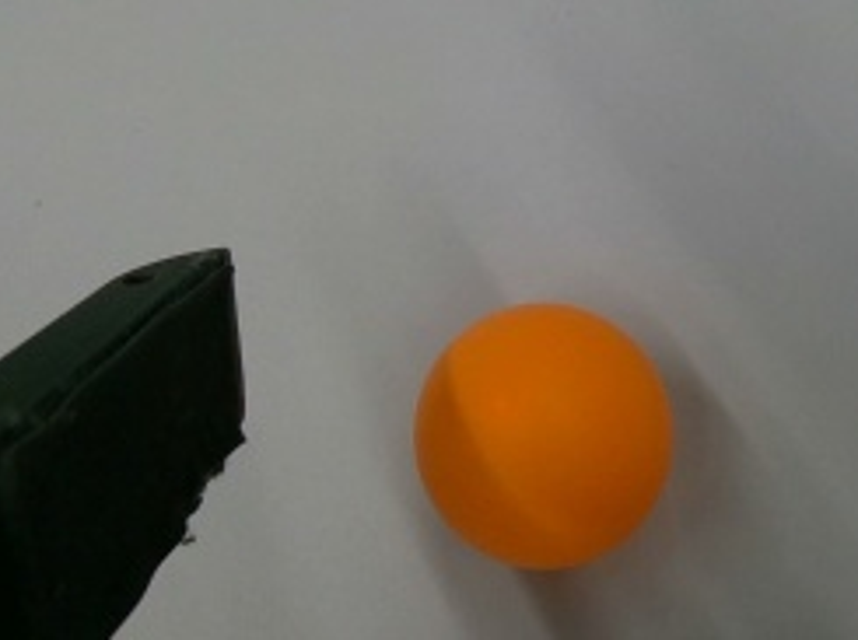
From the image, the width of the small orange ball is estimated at 1.5 inches.
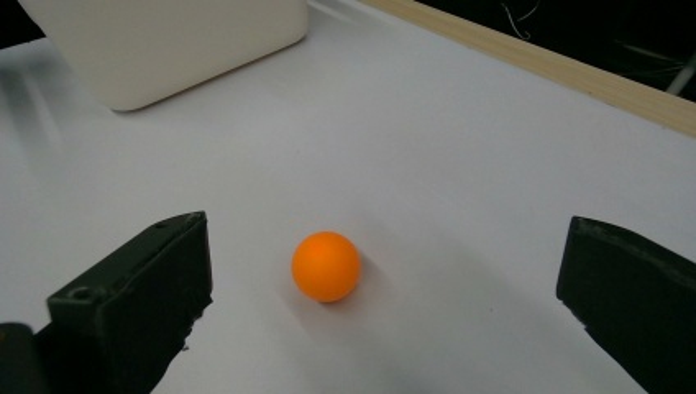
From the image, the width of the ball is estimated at 1.5 inches.
